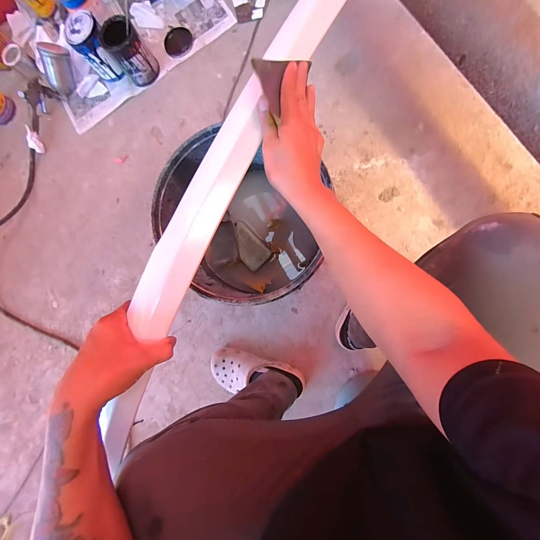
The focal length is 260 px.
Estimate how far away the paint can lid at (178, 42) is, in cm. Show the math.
Opposite edges: (178, 26), (178, 57)
Real size ≈ 9.9 cm
Size in pixels = 57 - 26 = 31 px
Depth = focal length × real size / size in pixels = 260 × 9.9 / 31 = 83.0 cm
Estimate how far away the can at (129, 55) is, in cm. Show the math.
Opposite edges: (107, 19), (150, 84)
Real size ≈ 23.4 cm
Size in pixels = √((150 - 107)² + (84 - 19)²) = 78 px
Depth = focal length × real size / size in pixels = 260 × 23.4 / 78 = 78.0 cm
